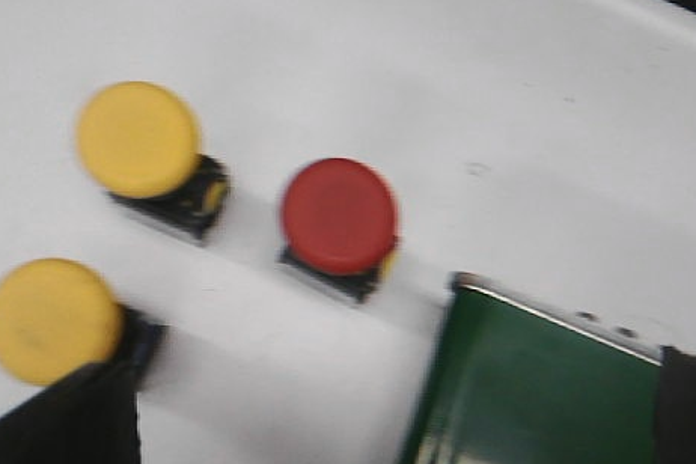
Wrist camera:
For a person standing opposite the camera and facing it, which side of the red button near (339, 214) is the yellow button near (139, 139) on from their point of view, right or left? Format: JSON
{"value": "right"}
If you index the photo as a matrix with rows counted from the top, does the yellow button near (139, 139) sit in an earlier row than the red button near (339, 214)? Format: JSON
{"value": "yes"}
If the robot clears objects from left to right in the image, which does it pick first, the yellow button near (139, 139) or the red button near (339, 214)? Format: JSON
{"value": "the yellow button"}
Suppose the image is a map with north at the top. Is the red button near (339, 214) north of the yellow button near (139, 139)? Format: JSON
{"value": "no"}
